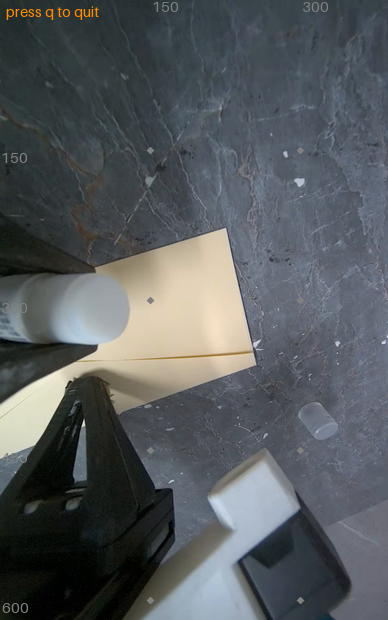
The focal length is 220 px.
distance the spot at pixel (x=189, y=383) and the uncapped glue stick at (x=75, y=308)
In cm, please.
It's about 12.6 cm.

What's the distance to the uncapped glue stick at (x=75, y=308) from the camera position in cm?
Its depth is about 6.3 cm.

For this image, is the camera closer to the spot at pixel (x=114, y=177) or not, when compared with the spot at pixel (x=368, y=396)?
Yep.

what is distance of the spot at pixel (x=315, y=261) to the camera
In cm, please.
The spot at pixel (x=315, y=261) sits about 14.9 cm away.

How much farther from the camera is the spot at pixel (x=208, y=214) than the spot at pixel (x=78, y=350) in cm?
Roughly 3.7 cm farther from the camera.

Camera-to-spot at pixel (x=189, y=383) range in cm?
17.2 cm.

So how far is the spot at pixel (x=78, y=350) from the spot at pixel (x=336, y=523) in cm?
That's roughly 67.3 cm.

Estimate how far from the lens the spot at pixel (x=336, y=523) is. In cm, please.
The depth is 47.0 cm.

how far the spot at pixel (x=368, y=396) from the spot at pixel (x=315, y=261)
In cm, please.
Just about 19.3 cm.

